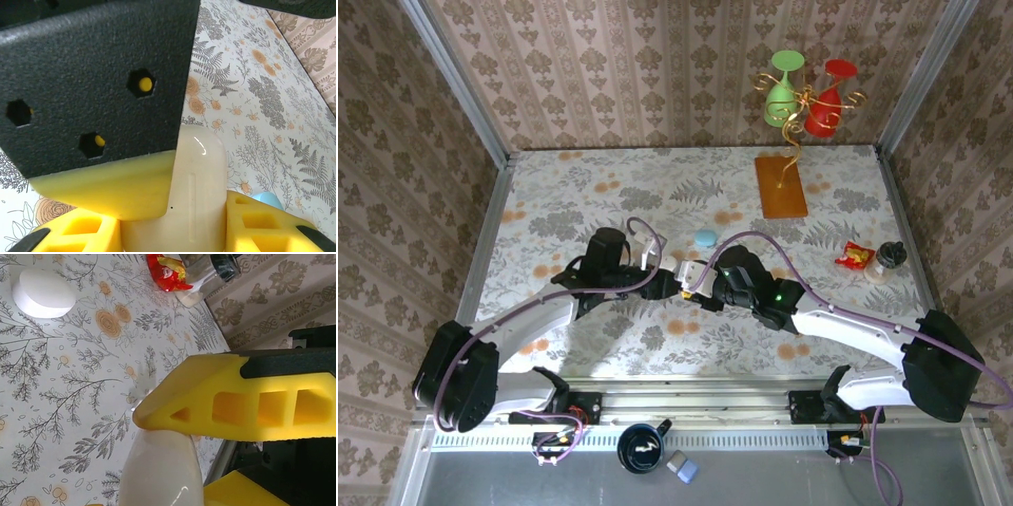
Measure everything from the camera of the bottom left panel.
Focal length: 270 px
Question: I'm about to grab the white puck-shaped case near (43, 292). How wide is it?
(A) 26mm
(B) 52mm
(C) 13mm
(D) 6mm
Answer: (B) 52mm

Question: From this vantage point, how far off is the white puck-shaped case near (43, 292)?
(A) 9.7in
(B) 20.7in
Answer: (A) 9.7in

